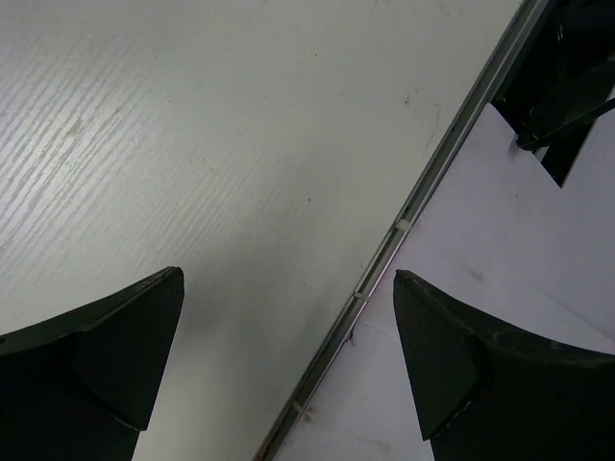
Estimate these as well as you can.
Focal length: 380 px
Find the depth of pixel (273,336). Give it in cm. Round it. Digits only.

26

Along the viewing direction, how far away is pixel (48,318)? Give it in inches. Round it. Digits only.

8

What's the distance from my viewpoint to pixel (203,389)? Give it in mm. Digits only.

250

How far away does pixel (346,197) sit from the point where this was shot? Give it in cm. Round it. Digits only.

27

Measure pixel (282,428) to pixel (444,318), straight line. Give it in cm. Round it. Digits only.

22

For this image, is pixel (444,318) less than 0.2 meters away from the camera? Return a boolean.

True

